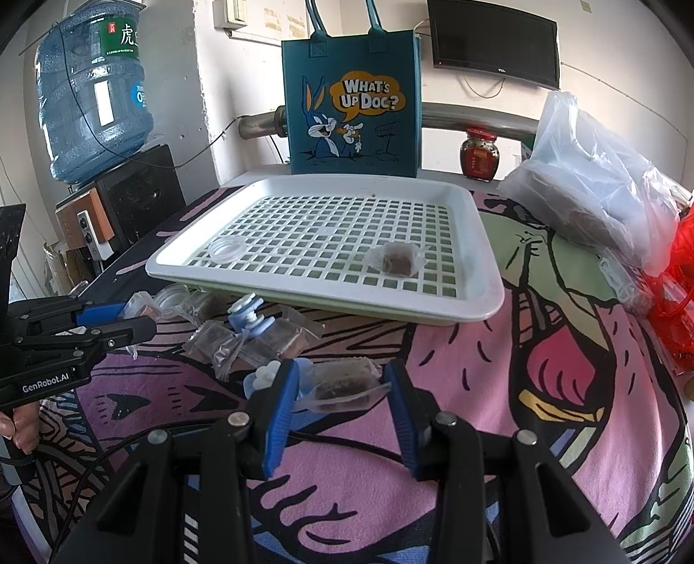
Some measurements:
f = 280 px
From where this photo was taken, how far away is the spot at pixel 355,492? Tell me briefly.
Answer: Roughly 10.6 cm.
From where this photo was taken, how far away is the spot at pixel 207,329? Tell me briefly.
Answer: Roughly 17.6 cm.
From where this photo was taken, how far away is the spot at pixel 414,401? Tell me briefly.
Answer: Roughly 8.3 cm.
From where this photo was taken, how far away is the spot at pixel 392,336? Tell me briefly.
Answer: Roughly 18.9 cm.
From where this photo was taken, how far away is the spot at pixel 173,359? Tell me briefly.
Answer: Roughly 17.6 cm.
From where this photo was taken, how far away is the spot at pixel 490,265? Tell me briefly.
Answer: Roughly 19.0 cm.
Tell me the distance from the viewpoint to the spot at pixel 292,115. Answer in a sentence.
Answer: It's roughly 46.6 cm from the lens.
